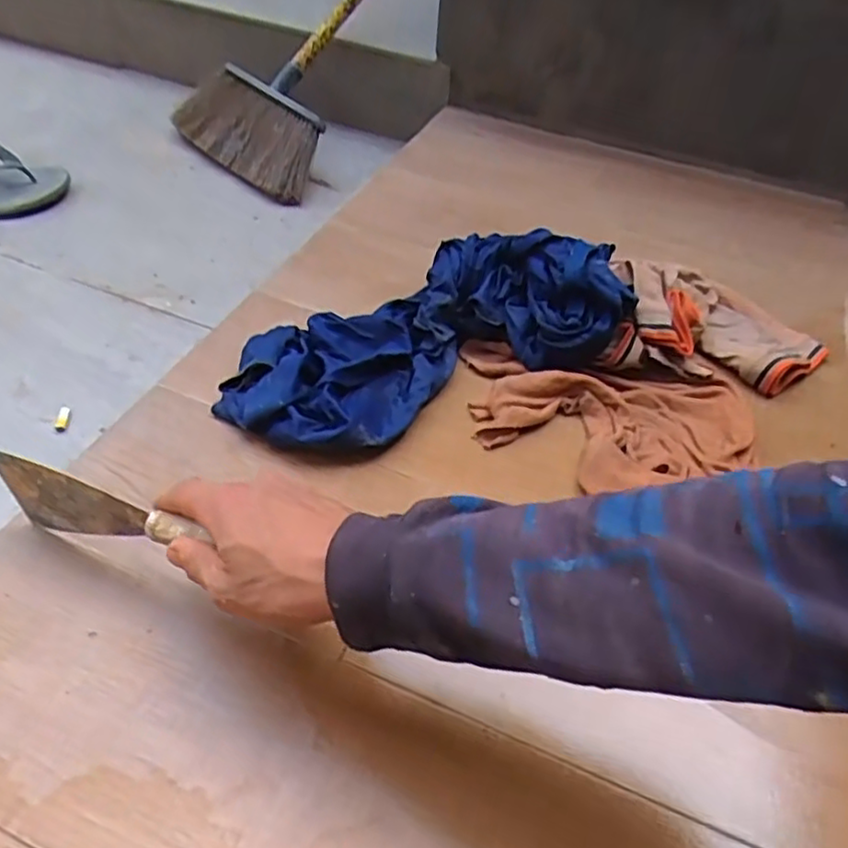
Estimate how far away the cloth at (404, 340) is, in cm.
57.2
